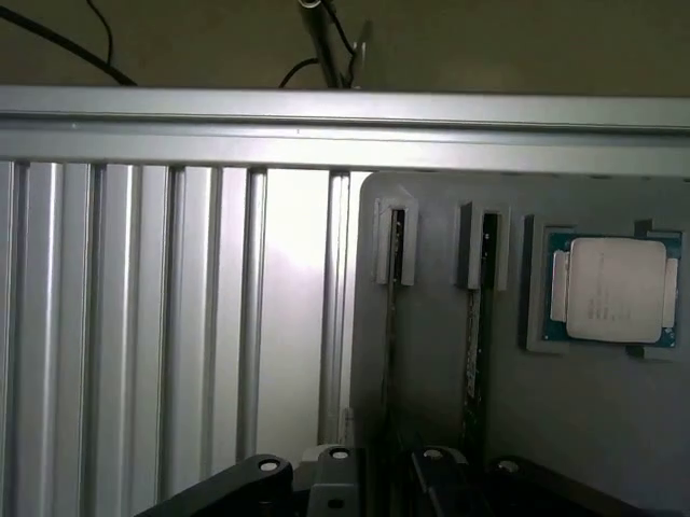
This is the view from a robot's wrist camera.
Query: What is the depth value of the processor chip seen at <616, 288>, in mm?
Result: 171 mm or so.
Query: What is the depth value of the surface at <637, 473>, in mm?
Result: 184 mm or so.
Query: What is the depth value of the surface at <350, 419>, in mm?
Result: 192 mm or so.
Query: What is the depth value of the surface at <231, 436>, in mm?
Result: 199 mm or so.
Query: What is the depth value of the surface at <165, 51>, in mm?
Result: 1065 mm or so.
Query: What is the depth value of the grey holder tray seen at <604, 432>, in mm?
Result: 185 mm or so.
